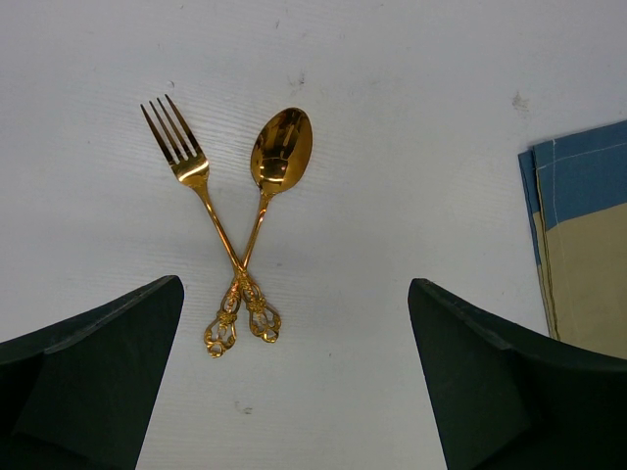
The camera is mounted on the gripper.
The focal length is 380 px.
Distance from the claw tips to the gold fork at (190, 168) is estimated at 17.2cm.
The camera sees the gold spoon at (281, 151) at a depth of 27.5cm.
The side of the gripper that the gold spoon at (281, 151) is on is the left.
